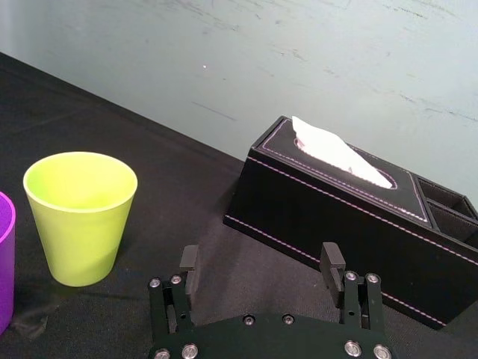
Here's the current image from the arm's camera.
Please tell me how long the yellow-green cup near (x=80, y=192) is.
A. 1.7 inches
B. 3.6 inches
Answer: B
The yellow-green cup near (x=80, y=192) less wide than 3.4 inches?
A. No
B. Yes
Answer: B
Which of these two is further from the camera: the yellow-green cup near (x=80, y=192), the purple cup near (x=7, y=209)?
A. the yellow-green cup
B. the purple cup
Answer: A
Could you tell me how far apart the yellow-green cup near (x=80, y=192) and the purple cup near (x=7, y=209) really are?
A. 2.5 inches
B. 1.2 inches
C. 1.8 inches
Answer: A
